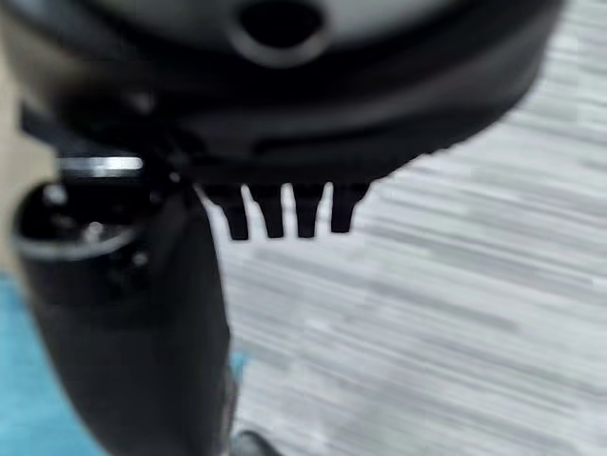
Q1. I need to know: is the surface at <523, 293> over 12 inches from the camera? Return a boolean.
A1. true

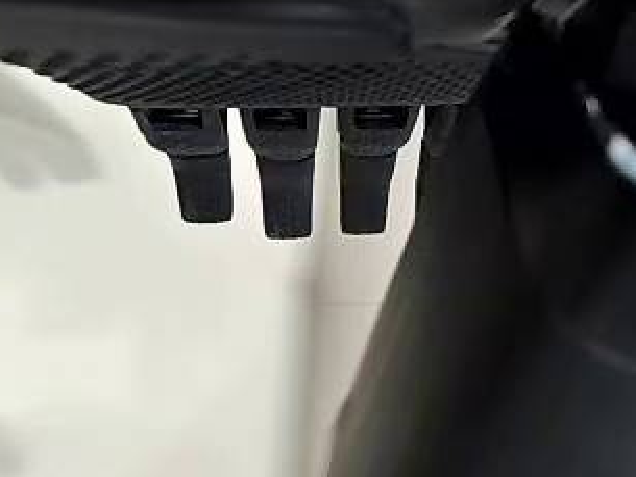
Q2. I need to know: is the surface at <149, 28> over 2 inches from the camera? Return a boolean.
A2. true

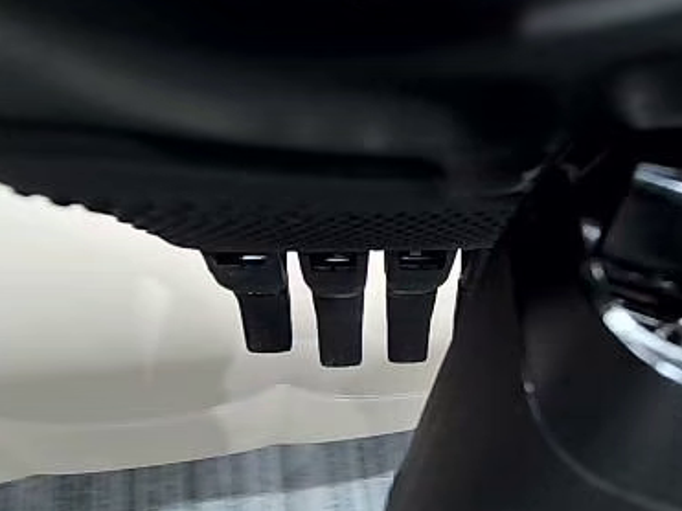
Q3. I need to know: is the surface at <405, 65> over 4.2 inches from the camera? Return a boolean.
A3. false

